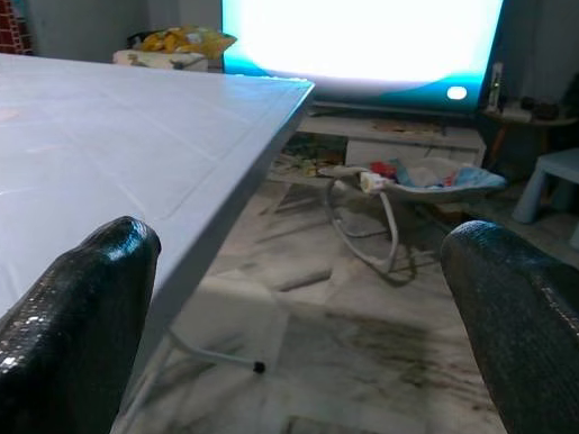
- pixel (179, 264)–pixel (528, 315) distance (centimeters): 29.4
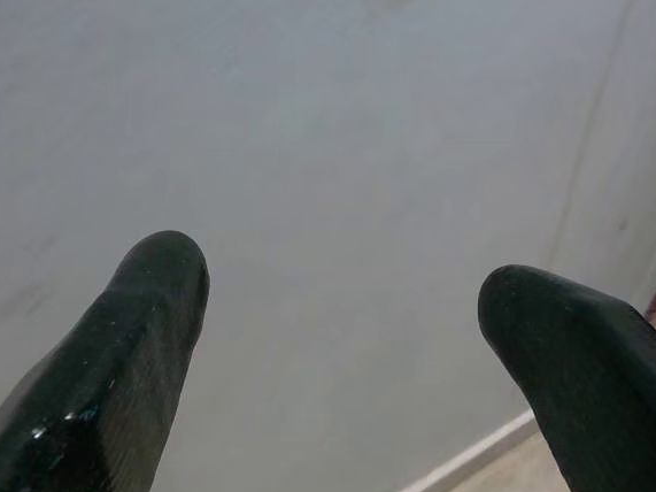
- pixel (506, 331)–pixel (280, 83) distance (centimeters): 21.8
